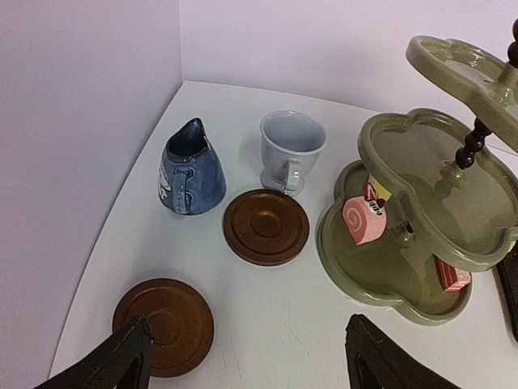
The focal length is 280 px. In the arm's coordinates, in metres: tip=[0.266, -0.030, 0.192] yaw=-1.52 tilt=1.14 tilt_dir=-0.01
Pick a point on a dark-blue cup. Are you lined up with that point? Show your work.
Dark-blue cup: pixel (191, 177)
Where the gripper would land if it went straight down: (229, 364)
Error right in the image ≈ -0.054 m
Error up in the image ≈ 0.193 m
Image right, in the arm's axes = (cos(yaw), sin(yaw)) = (cos(-1.52), sin(-1.52)) = (0.051, -0.999)
Image up, in the arm's axes = (-sin(yaw), cos(yaw)) = (0.999, 0.051)
Move = error right × image right + error up × image up = -0.054 × (0.051, -0.999) + 0.193 × (0.999, 0.051) = (0.190, 0.064) m
Target = tip + move = (0.266, -0.030) + (0.190, 0.064) = (0.456, 0.034) m
Distance to move = √(0.190² + 0.064²) = 0.200 m
Lined up (within 0.02 m)? 0.200 ≥ 0.02, so no
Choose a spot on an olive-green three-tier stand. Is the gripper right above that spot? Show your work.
Olive-green three-tier stand: pixel (452, 206)
Where the gripper would land if it went straight down: (229, 364)
Error right in the image ≈ 0.211 m
Error up in the image ≈ 0.114 m
Image right, in the arm's axes = (cos(yaw), sin(yaw)) = (cos(-1.52), sin(-1.52)) = (0.051, -0.999)
Image up, in the arm's axes = (-sin(yaw), cos(yaw)) = (0.999, 0.051)
Move = error right × image right + error up × image up = 0.211 × (0.051, -0.999) + 0.114 × (0.999, 0.051) = (0.125, -0.205) m
Target = tip + move = (0.266, -0.030) + (0.125, -0.205) = (0.391, -0.235) m
Distance to move = √(0.125² + (-0.205)²) = 0.240 m
Lined up (within 0.02 m)? 0.240 ≥ 0.02, so no
